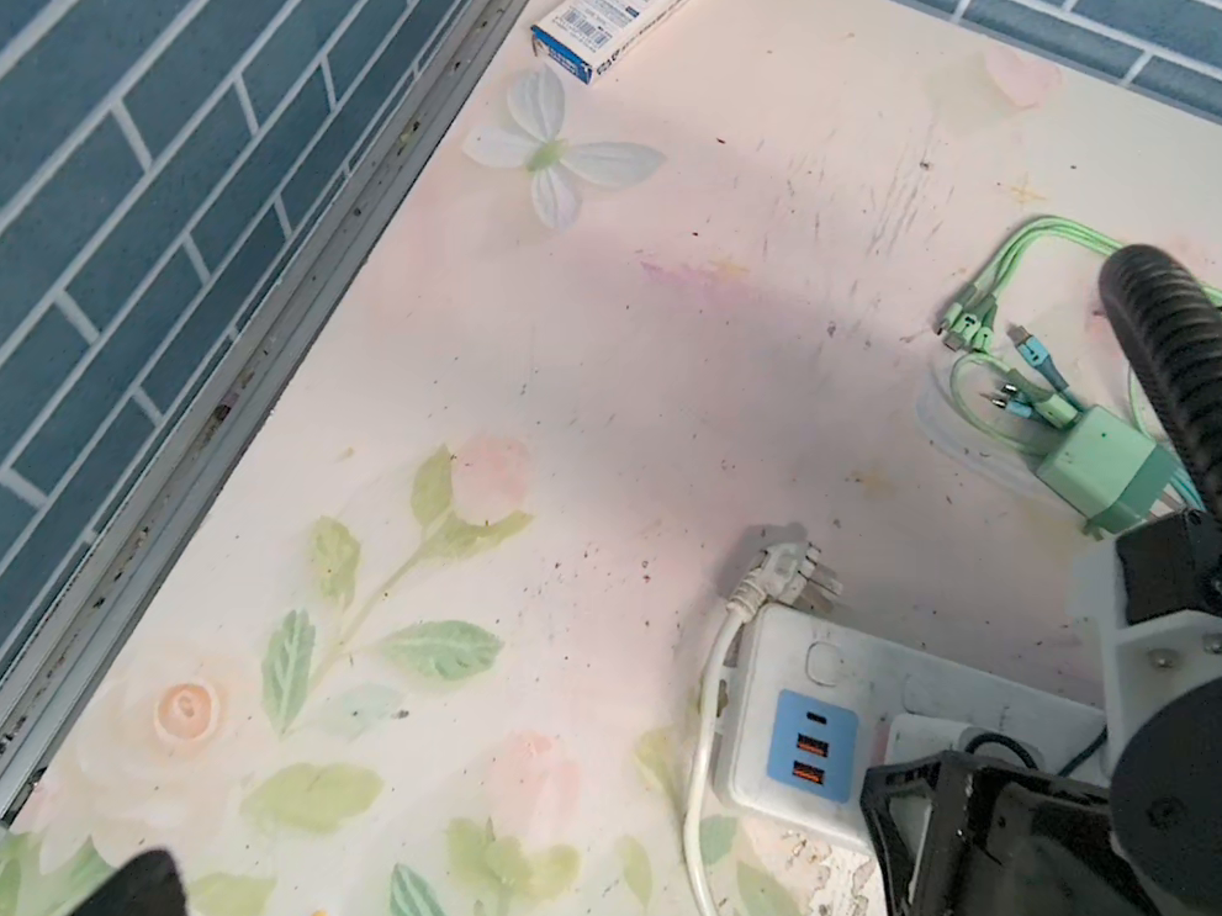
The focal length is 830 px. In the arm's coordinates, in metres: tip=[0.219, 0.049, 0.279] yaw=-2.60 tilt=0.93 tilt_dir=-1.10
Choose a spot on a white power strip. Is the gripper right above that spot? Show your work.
White power strip: at (836, 699)
Going straight down, the gripper lands at: (513, 853)
Error right in the picture: about 0.132 m
Error up in the picture: about 0.052 m
Picture right, in the arm's axes = (cos(yaw), sin(yaw)) = (cos(-2.60), sin(-2.60)) = (-0.857, -0.516)
Picture up, in the arm's axes = (-sin(yaw), cos(yaw)) = (0.516, -0.857)
Move = error right * picture right + error up * picture up = 0.132 * (-0.857, -0.516) + 0.052 * (0.516, -0.857) = (-0.086, -0.113) m
Goal = tip + move = (0.219, 0.049) + (-0.086, -0.113) = (0.133, -0.064) m
Distance to move = sqrt((-0.086)^2 + (-0.113)^2) = 0.142 m
Lined up (within 0.02 m)? 0.142 >= 0.02, so no
